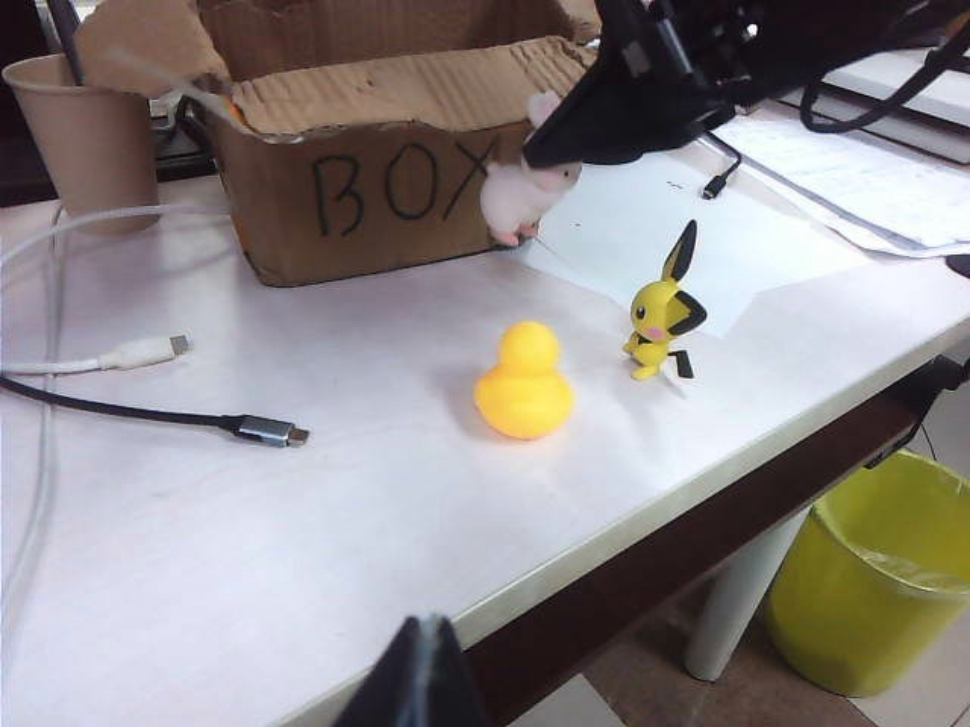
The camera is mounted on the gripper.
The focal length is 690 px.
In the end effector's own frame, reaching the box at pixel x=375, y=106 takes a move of 0.046 m to the left, 0.033 m up and 0.249 m forward.
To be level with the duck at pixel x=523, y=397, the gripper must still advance 0.188 m.
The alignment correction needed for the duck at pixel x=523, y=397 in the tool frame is 0.018 m to the right and 0.076 m down.
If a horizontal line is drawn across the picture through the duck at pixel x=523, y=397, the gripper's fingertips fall below it.
